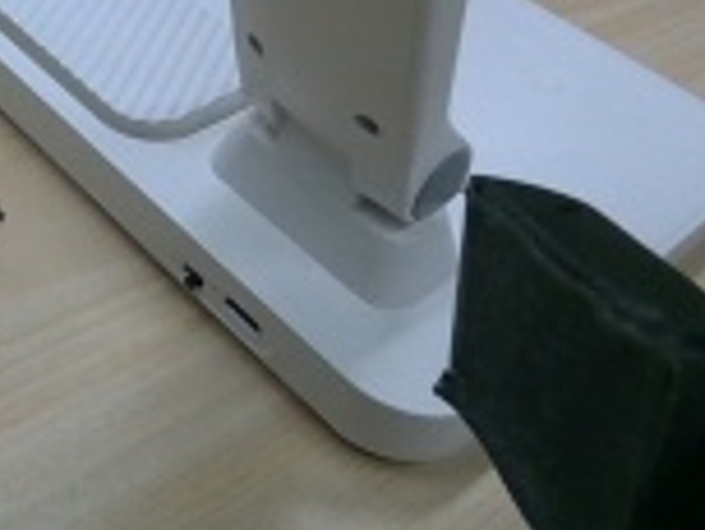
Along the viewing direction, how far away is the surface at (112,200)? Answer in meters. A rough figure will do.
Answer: Maybe 0.19 m.
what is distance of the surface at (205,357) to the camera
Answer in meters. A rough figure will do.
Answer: About 0.18 m.
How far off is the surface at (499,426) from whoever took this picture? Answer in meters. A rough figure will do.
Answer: Depth: 0.10 m.
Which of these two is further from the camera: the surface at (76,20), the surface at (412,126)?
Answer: The farther one is the surface at (76,20).
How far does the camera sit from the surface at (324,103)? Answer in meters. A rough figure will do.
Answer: It's about 0.15 m away.
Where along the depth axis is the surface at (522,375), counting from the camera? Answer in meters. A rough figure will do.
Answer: It's roughly 0.09 m from the lens.
